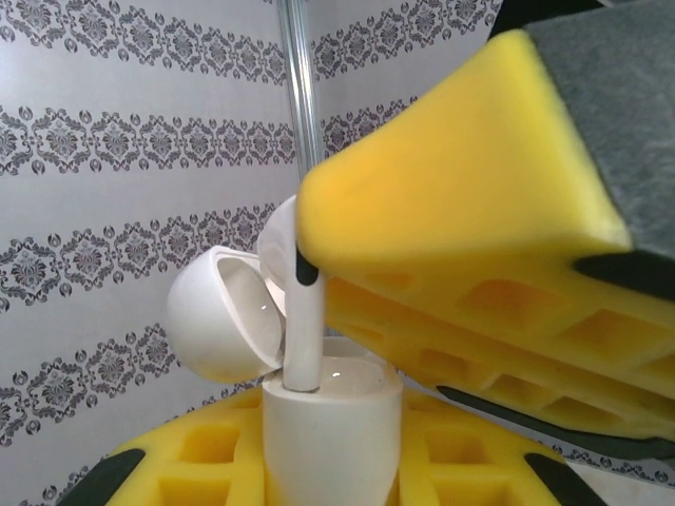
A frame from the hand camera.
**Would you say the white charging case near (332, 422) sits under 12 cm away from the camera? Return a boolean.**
true

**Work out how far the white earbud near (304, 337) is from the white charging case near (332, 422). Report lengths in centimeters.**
They're about 1.3 cm apart.

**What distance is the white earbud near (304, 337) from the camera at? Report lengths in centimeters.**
Approximately 6.1 cm.

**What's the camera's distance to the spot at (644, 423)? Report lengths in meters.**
About 0.061 m.

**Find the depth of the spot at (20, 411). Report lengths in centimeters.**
Roughly 42.4 cm from the viewpoint.

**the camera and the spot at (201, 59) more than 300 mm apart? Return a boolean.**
true

